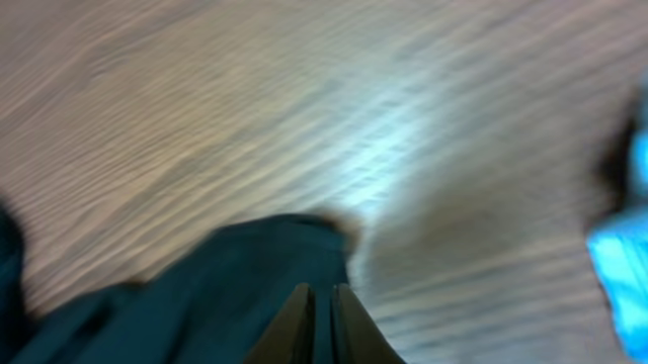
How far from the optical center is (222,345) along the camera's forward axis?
0.632ft

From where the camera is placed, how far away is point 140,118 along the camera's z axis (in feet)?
0.711

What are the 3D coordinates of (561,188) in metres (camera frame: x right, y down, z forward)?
(0.113, 0.004, 0.153)

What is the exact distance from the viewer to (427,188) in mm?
170

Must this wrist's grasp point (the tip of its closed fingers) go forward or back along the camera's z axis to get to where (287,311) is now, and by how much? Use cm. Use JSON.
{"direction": "back", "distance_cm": 2.2}

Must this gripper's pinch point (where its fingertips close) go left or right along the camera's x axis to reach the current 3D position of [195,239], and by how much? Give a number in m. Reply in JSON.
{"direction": "left", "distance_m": 0.079}

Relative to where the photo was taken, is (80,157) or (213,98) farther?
(80,157)

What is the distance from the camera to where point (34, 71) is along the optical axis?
0.791ft

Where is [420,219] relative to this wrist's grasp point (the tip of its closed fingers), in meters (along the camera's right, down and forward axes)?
(0.052, -0.014, 0.076)

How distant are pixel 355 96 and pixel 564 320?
0.491 feet

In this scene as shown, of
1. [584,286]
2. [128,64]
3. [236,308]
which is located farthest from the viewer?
[128,64]

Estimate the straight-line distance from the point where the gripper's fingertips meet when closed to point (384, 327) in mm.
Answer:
99

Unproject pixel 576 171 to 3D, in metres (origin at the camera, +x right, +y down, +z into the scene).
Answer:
(0.119, -0.004, 0.152)

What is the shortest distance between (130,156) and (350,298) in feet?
0.655

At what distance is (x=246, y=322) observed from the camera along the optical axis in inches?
7.50

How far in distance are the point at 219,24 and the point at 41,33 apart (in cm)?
14.9

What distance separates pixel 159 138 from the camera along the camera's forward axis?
0.213m

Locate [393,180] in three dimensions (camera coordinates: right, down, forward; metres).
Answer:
(0.038, 0.000, 0.174)

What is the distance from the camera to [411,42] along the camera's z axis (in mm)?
170

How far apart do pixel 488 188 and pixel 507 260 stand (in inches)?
1.43

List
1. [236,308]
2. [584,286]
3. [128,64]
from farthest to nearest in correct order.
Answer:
[128,64] → [236,308] → [584,286]

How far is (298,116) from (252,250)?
83 millimetres

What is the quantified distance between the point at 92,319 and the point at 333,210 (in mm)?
184

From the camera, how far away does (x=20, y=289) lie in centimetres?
24.7

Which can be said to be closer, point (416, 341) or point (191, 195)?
point (416, 341)

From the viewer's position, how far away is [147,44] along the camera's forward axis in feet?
0.704
